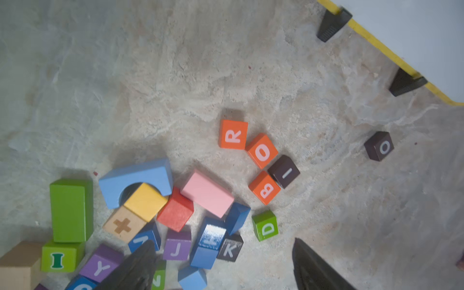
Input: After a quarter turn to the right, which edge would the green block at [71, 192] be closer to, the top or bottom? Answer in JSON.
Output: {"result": "top"}
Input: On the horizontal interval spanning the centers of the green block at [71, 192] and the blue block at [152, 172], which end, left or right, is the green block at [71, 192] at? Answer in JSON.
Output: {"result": "left"}
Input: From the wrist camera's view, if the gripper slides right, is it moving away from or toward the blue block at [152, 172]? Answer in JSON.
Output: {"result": "away from"}
